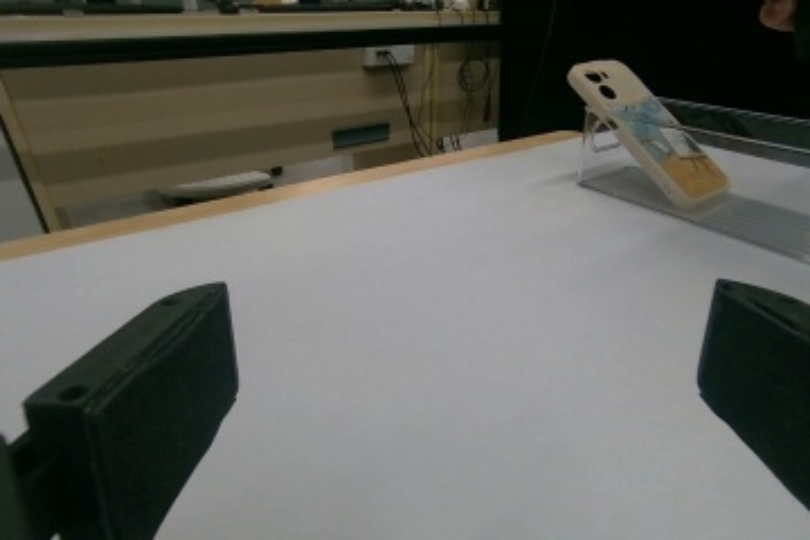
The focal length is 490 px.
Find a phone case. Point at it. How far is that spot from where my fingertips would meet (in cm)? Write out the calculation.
Where the fingertips would meet: pixel (456, 302), depth ≈ 11.4 cm
Phone case: pixel (646, 131), depth ≈ 42.6 cm
Ahead = object depth - fingertip depth = 42.6 - 11.4 = 31.2 cm
Right of the fingertips ≈ 19.3 cm
Down from the fingertips ≈ -12.9 cm
Total distance = sqrt(ahead^2 + right^2 + down^2) = sqrt(31.2^2 + 19.3^2 + (-12.9)^2) = 38.9 cm
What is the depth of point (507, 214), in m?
0.409
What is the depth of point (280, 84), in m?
1.406
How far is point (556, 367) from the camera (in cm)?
23.8
